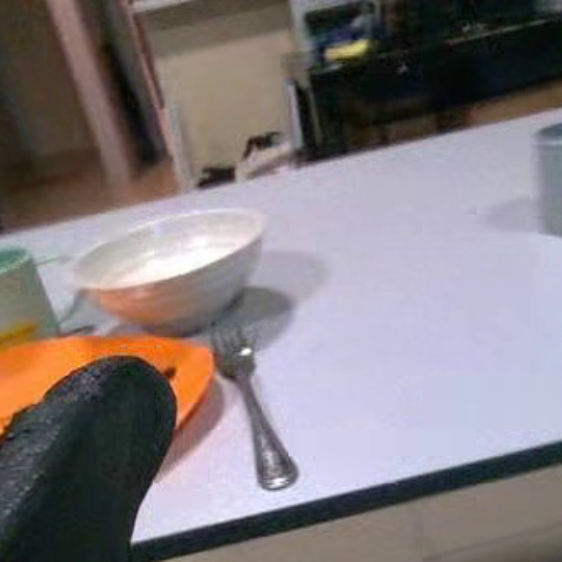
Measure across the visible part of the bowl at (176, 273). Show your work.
True span ≈ 12.7 cm
Opposite edges: (101, 307), (261, 236)
Span in pixels = √((261 − 101)² + (307 − 236)²) = 175 px
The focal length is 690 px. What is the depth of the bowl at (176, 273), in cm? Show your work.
Distance = focal length × true span / span in pixels = 690 × 12.7 / 175 = 50.1 cm
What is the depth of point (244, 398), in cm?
43.1
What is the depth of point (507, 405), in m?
0.377
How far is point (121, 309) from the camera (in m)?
0.486
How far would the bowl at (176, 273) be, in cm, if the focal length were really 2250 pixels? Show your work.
Distance = focal length × true span / span in pixels = 2250 × 12.7 / 175 = 163.3 cm
